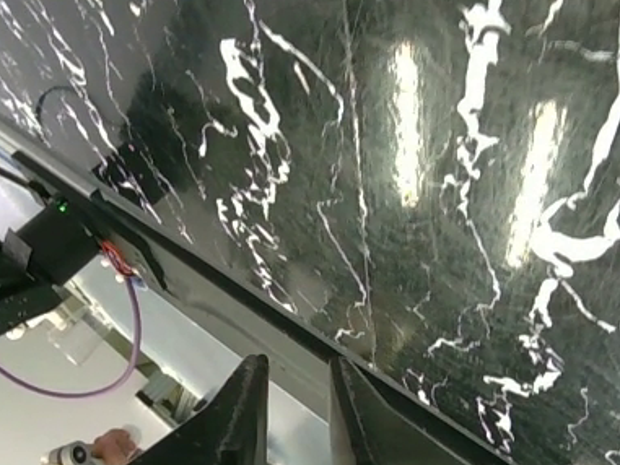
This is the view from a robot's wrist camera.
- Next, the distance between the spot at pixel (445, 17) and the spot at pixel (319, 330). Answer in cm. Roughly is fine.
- about 25 cm
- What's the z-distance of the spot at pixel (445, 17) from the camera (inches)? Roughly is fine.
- about 6 in
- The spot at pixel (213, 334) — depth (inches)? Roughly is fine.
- about 22 in
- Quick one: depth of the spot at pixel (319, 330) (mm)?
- about 385 mm
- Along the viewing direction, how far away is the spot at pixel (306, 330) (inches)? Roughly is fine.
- about 16 in
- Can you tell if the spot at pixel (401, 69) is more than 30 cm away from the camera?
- no
